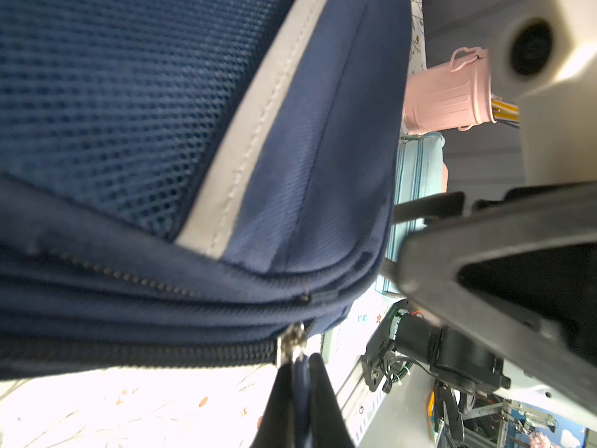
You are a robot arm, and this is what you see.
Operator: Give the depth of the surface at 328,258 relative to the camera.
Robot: The surface at 328,258 sits 7.4 cm from the camera.
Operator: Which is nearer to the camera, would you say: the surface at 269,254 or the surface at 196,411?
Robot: The nearer to the camera, of the surface at 269,254 and the surface at 196,411, is the surface at 269,254.
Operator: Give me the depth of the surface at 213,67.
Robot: The surface at 213,67 is at a depth of 6.2 cm.
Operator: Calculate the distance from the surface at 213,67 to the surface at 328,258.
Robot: The real-world distance between the surface at 213,67 and the surface at 328,258 is approximately 5.6 cm.
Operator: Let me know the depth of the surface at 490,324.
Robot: In this image, the depth of the surface at 490,324 is roughly 6.8 cm.
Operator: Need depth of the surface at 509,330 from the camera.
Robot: The camera's distance to the surface at 509,330 comes out to 6.8 cm.
